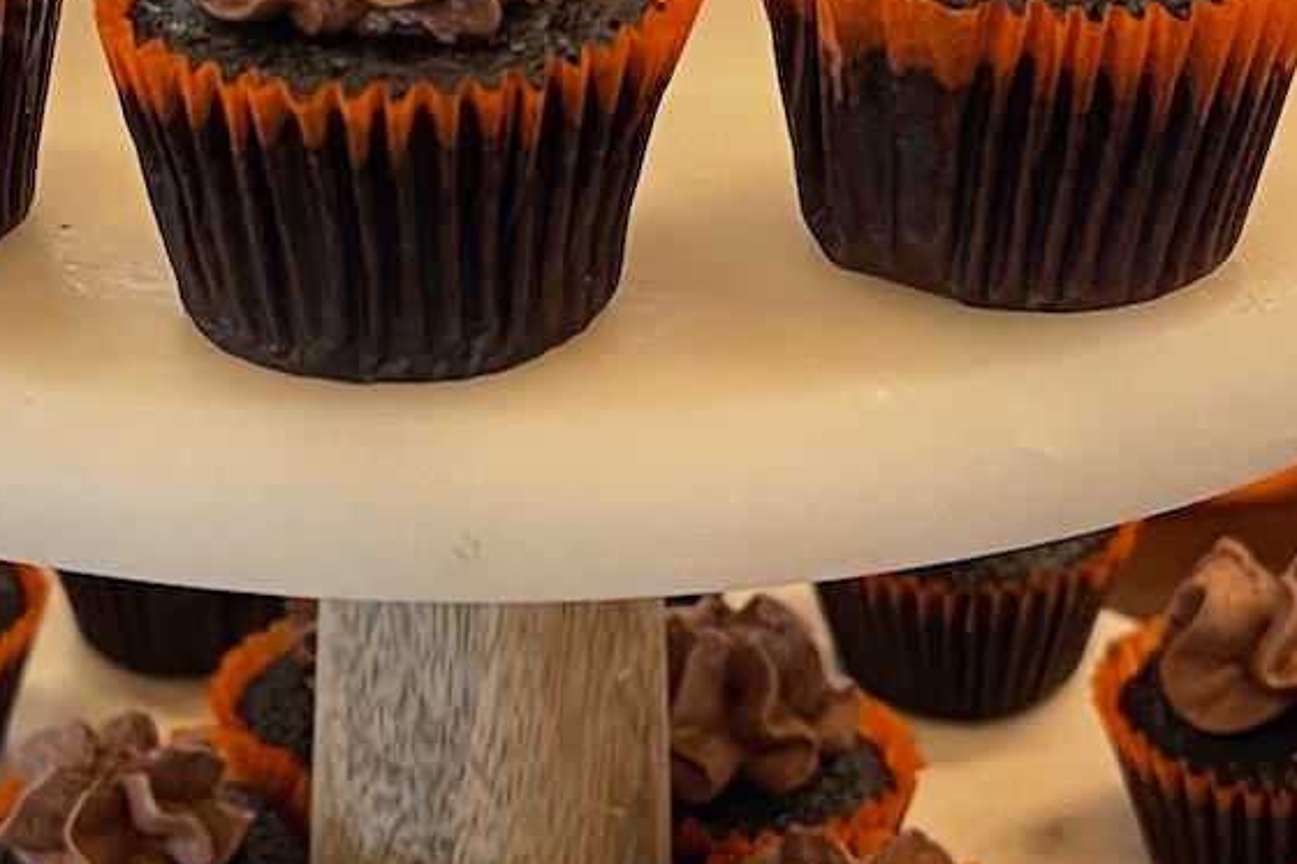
* **camera depth of the orange cupcake liner at pixel (401,179):** 417 mm
* **distance camera to the chocolate cupcake at pixel (392,82):** 417 mm
